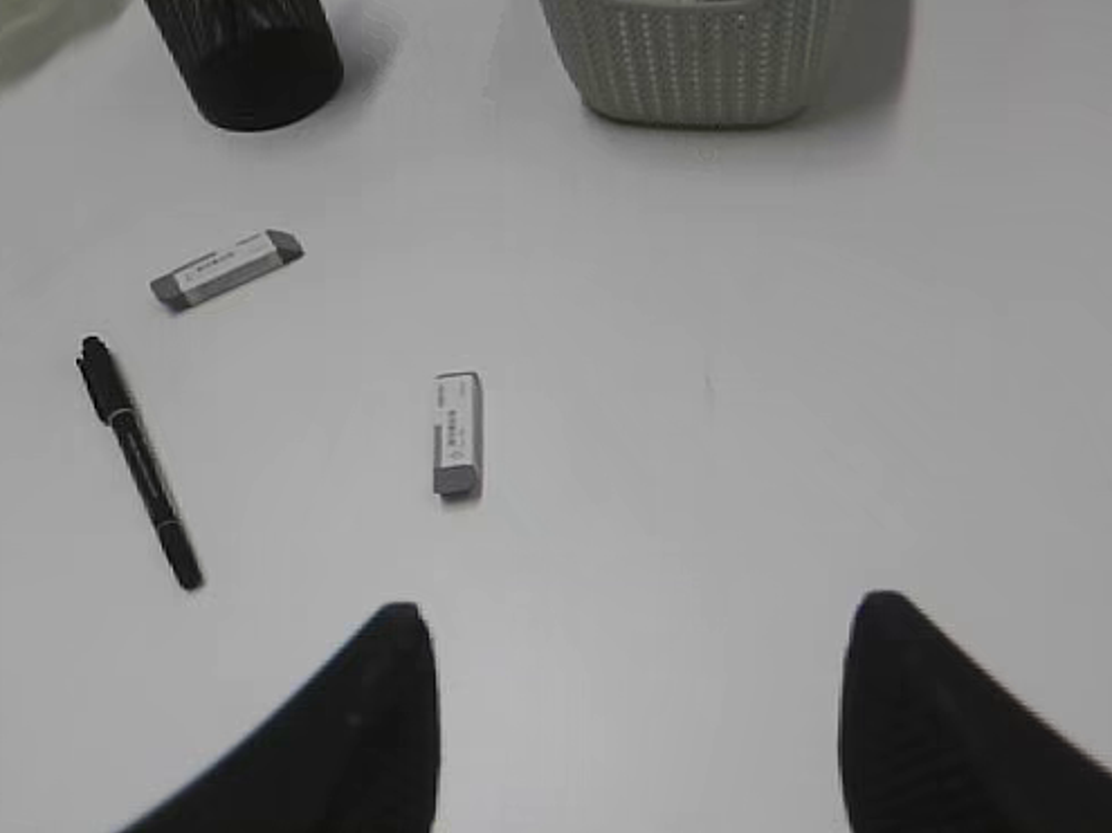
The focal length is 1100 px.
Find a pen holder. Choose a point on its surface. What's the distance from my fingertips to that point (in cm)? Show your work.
Where the fingertips would meet: at (643, 685), depth ≈ 12.1 cm
Pen holder: at (239, 34), depth ≈ 52.2 cm
Ahead = object depth - fingertip depth = 52.2 - 12.1 = 40.1 cm
Right of the fingertips ≈ -19.3 cm
Down from the fingertips ≈ -22.2 cm
Straight-line distance = √(ahead² + right² + down²) = √(40.1² + (-19.3)² + (-22.2)²) = 49.7 cm
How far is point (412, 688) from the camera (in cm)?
10.7
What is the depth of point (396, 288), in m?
0.481
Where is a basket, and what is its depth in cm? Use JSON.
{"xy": [708, 50], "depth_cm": 47.7}
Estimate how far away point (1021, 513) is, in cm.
39.2
